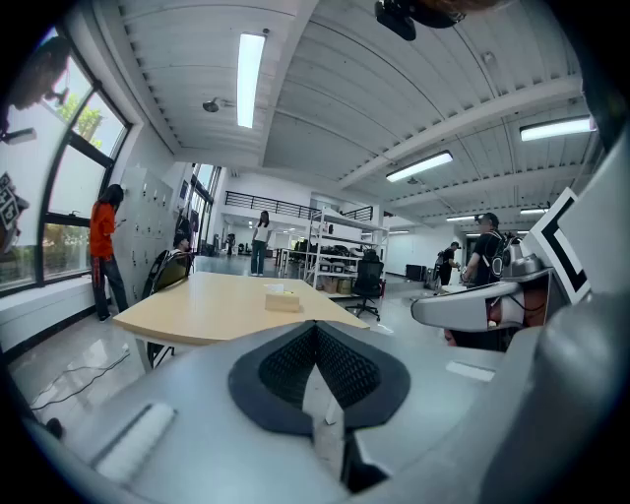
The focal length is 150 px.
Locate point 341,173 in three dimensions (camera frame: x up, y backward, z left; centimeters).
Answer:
(170.5, -306.0, -56.8)

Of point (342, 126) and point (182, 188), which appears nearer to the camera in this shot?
point (342, 126)

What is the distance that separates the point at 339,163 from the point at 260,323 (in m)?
3.014

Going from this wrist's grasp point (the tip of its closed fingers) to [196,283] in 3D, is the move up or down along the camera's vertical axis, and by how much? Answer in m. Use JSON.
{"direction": "down", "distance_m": 0.159}

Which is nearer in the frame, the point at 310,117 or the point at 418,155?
the point at 310,117

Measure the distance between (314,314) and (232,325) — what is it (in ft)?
1.180

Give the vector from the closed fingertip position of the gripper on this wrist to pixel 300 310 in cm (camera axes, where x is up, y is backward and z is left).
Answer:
(-24.4, -58.9, 8.1)

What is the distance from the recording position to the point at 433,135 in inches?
51.57

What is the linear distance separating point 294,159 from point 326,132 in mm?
993

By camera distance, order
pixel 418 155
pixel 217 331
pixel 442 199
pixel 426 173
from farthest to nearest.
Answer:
1. pixel 442 199
2. pixel 426 173
3. pixel 418 155
4. pixel 217 331

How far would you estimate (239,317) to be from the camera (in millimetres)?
534

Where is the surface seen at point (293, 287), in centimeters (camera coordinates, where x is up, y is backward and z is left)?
(-29.0, -111.6, 16.7)

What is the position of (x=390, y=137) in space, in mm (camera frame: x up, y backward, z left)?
(1655, -1725, -1092)

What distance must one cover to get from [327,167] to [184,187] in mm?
3340

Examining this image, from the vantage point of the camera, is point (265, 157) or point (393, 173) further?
point (265, 157)

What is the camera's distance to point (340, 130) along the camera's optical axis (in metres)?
1.782

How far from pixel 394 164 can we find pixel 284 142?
6.541 feet

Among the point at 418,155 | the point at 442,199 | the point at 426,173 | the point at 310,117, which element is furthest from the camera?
the point at 442,199

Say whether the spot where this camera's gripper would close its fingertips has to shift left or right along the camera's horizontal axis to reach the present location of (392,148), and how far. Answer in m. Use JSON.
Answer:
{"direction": "right", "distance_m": 1.217}

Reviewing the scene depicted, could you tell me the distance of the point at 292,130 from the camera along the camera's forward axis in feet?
6.091

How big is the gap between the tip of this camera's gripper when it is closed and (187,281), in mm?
1088

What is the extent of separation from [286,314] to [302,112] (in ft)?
7.383

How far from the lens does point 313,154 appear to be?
2446mm

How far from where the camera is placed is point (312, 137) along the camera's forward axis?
1.993 meters

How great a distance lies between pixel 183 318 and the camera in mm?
407

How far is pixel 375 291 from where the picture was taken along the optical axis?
2.403 meters

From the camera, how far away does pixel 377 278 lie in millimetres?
2639
